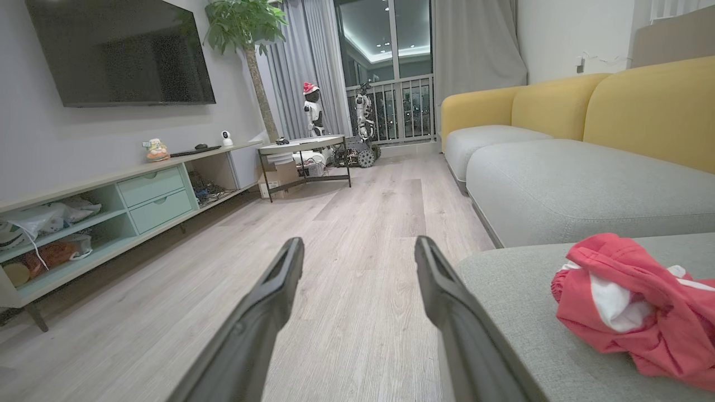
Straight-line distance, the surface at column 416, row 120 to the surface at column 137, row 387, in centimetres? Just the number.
394
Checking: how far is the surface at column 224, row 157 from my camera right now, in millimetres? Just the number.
2248
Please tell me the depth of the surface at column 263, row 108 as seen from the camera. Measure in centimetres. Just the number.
300
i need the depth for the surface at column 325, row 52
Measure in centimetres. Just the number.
372
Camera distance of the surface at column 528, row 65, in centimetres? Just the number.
305
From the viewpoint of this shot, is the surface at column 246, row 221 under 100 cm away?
no
